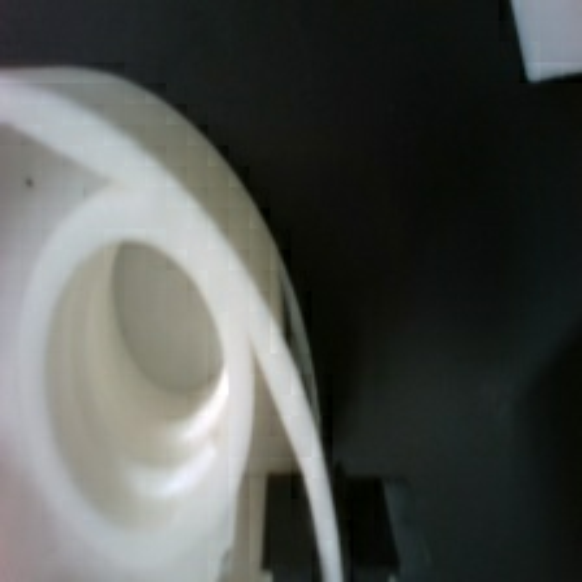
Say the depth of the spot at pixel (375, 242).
8.8 cm
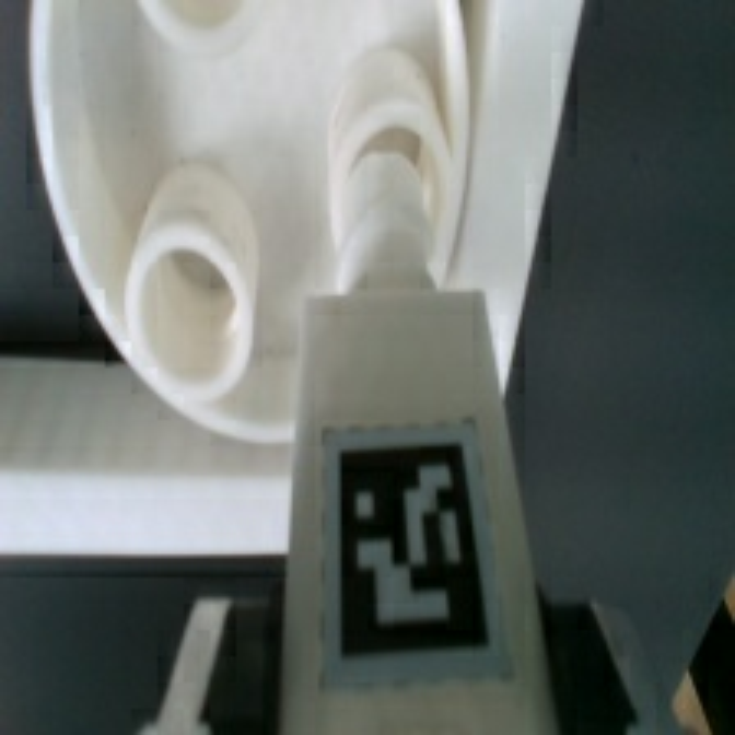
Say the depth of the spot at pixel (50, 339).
17.3 cm
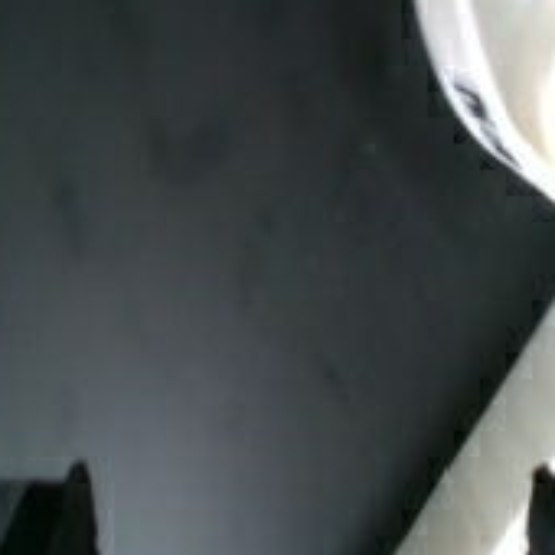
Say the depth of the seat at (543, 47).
14.8 cm
